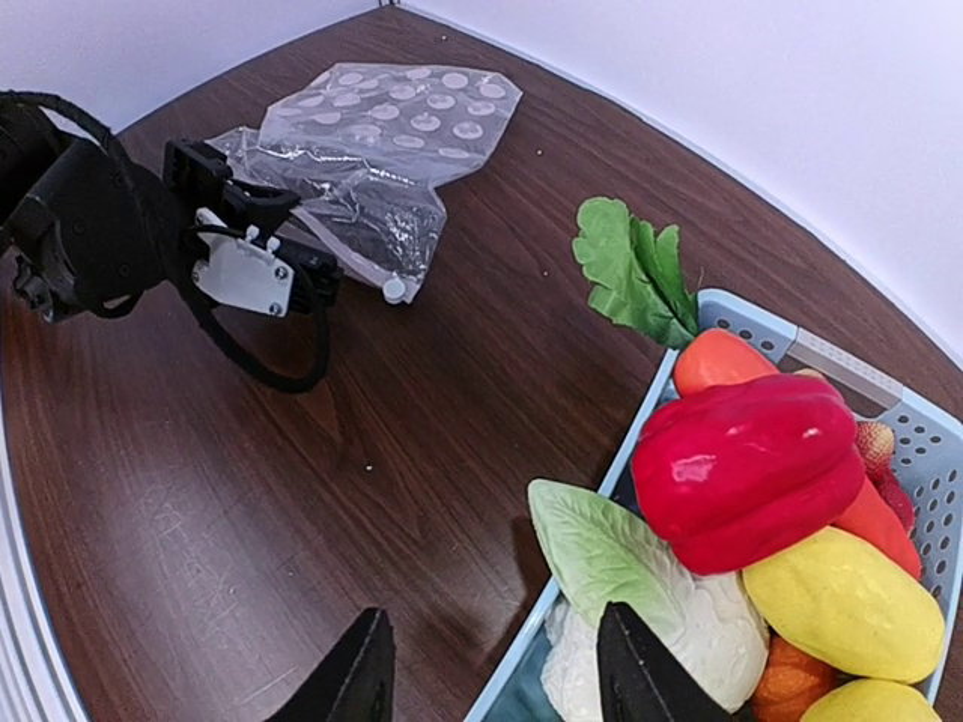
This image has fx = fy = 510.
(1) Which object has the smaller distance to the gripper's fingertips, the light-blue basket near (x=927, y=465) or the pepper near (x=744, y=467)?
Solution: pepper
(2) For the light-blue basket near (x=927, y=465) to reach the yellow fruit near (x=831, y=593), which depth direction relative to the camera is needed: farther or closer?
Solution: closer
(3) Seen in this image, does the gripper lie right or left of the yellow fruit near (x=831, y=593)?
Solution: left
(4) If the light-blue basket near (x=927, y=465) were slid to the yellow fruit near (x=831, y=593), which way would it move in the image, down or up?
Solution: down
